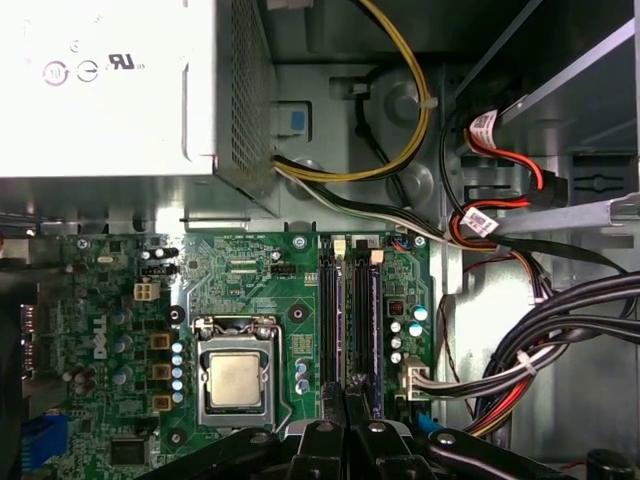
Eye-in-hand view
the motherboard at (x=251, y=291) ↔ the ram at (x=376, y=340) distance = 80 mm
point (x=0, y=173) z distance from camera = 100 mm
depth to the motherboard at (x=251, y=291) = 241 mm
